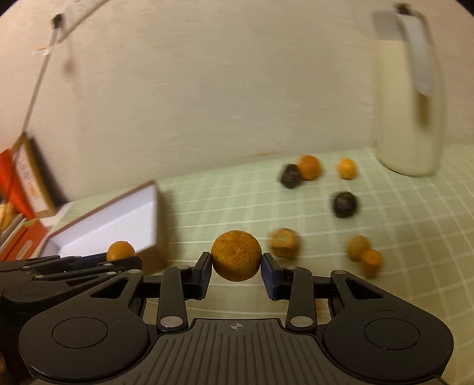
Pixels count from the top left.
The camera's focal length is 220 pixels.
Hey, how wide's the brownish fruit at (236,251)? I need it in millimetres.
30
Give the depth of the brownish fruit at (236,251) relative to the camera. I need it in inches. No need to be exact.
5
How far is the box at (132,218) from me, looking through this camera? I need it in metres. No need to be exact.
0.42
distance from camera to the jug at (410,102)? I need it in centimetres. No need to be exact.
21
